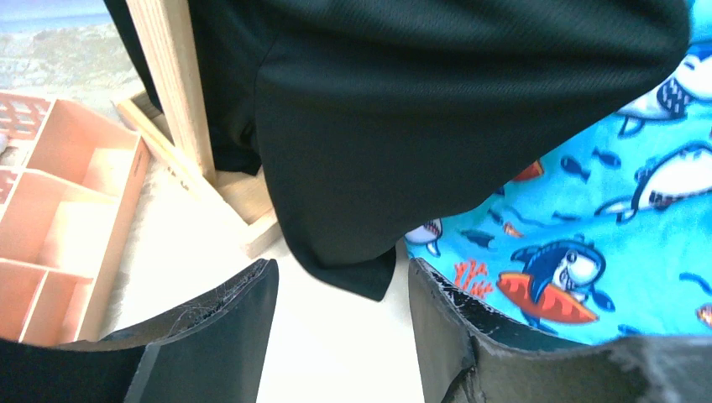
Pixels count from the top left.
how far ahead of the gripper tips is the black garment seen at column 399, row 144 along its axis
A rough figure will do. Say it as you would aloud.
Seventy-nine millimetres
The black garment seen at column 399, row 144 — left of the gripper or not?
No
